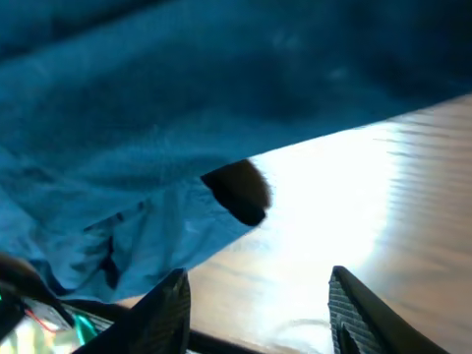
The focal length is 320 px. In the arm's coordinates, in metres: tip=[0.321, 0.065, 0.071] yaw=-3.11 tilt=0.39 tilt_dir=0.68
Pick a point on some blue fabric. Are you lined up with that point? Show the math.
Blue fabric: at (115, 94)
Where the gripper would land: (312, 146)
Error right in the image ≈ -0.109 m
Error up in the image ≈ 0.014 m
Image right, in the arm's axes = (cos(yaw), sin(yaw)) = (cos(-3.11), sin(-3.11)) = (-1.000, -0.032)
Image up, in the arm's axes = (-sin(yaw), cos(yaw)) = (0.032, -1.000)
Move = error right · image right + error up · image up = -0.109 · (-1.000, -0.032) + 0.014 · (0.032, -1.000) = (0.109, -0.011) m
Goal = tip + move = (0.321, 0.065) + (0.109, -0.011) = (0.430, 0.054) m
Distance to move = √(0.109² + (-0.011)²) = 0.110 m
Lined up (within 0.02 m)? 0.110 ≥ 0.02, so no
